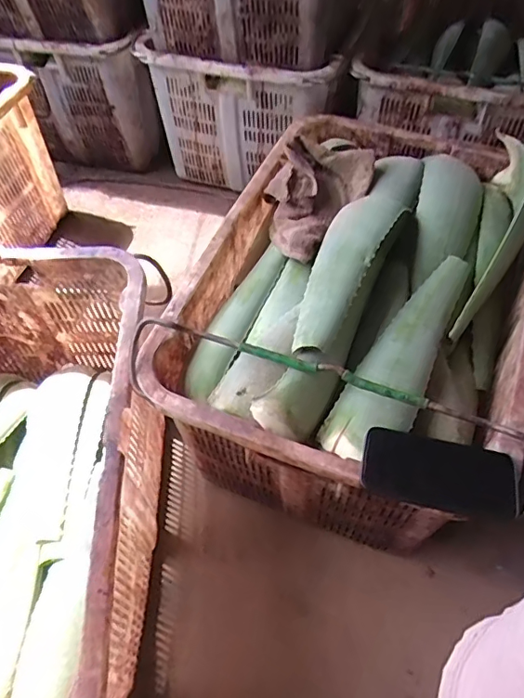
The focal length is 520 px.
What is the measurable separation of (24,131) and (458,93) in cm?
98.8

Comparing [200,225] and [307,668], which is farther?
[200,225]

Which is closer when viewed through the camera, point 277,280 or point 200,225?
point 277,280

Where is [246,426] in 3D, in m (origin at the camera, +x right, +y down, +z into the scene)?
(-0.018, 0.092, 0.615)

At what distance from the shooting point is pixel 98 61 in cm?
126.5

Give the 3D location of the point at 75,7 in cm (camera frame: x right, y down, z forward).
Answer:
(-43.1, -79.0, 120.2)

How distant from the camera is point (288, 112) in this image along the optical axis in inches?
47.78

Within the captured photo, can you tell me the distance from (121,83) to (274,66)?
0.44 meters

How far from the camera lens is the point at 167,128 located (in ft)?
4.57

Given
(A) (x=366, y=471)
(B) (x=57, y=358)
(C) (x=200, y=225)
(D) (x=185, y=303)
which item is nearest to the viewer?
(A) (x=366, y=471)

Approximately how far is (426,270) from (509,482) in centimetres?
40.9

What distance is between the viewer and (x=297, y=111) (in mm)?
1202

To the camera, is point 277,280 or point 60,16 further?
point 60,16

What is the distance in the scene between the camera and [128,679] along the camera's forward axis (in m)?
0.69

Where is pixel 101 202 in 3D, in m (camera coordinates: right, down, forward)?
(-0.445, -0.406, 1.442)

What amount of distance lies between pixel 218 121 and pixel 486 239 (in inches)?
28.77

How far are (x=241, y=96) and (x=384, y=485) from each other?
1.00 meters

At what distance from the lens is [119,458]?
598mm

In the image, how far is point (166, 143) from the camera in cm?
145.0

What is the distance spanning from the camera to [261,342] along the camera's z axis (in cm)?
67.2

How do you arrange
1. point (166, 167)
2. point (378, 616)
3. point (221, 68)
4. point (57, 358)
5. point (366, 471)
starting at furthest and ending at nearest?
1. point (166, 167)
2. point (221, 68)
3. point (57, 358)
4. point (378, 616)
5. point (366, 471)

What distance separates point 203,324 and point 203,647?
1.661ft

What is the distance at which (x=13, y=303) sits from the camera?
88.8 cm
